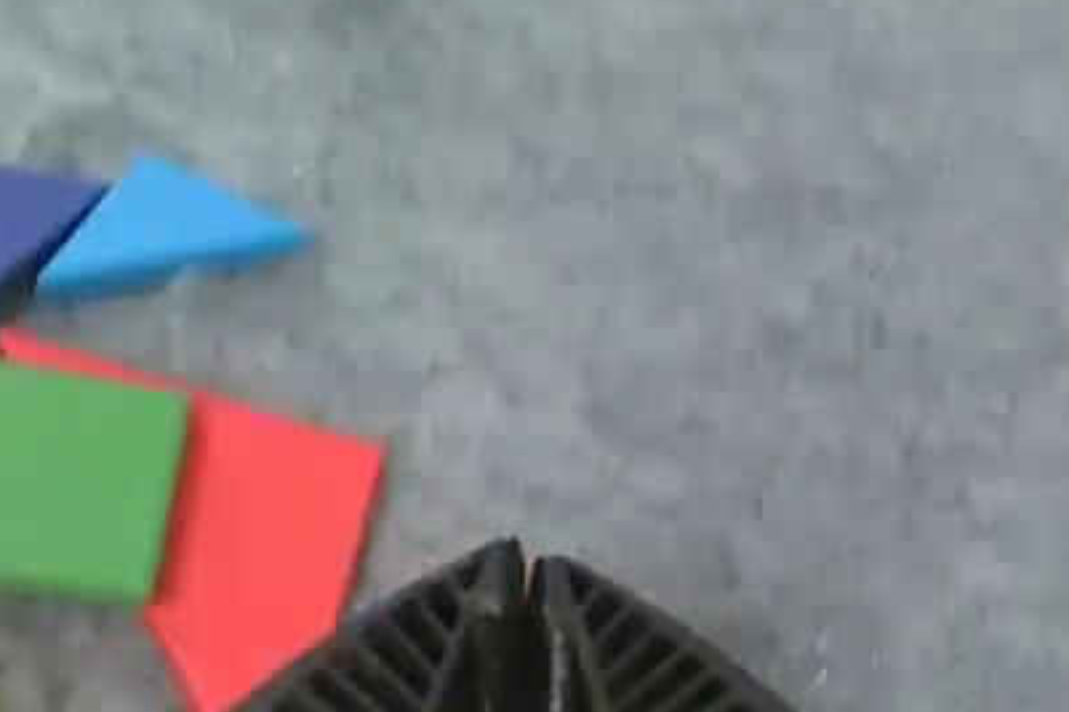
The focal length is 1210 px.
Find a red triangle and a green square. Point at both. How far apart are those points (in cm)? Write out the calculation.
Red triangle: at (275, 494), depth ≈ 20.9 cm
Green square: at (49, 481), depth ≈ 19.6 cm
Difference in the image plane ≈ 3.3 cm
Depth difference = 20.9 − 19.6 = 1.3 cm
Total distance = √(difference in the image plane² + depth difference²) = √(3.3² + 1.3²) = 3.5 cm
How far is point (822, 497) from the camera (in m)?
0.249
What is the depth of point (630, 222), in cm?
26.0
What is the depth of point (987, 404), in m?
0.279
